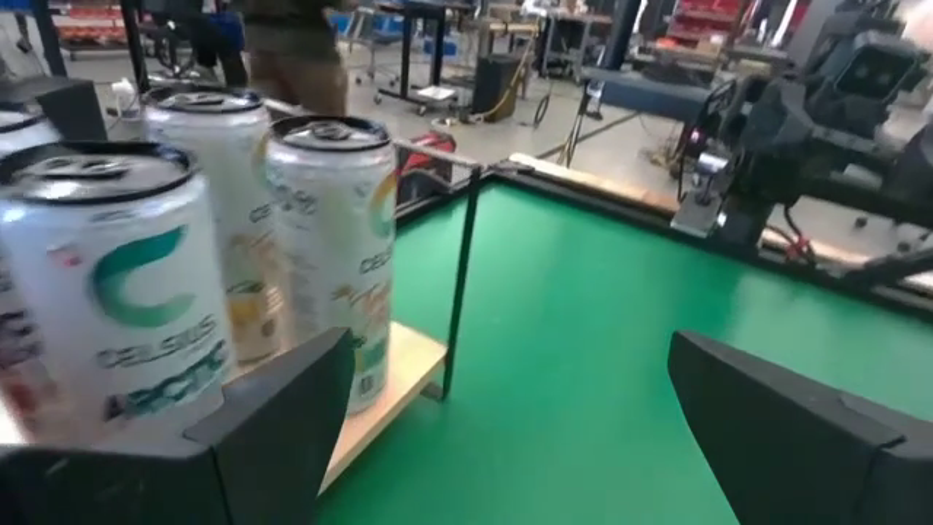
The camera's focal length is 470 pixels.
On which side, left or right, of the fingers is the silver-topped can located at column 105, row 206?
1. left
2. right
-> 1
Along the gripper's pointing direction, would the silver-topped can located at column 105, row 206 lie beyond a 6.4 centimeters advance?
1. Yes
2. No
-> 2
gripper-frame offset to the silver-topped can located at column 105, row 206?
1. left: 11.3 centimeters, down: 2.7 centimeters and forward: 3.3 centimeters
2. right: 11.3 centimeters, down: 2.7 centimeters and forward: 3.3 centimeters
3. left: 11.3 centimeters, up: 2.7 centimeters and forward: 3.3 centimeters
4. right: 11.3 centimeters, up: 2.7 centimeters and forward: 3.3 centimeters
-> 3
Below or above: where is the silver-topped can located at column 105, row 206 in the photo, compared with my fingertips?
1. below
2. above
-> 2
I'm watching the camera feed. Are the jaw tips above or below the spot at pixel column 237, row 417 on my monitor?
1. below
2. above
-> 2
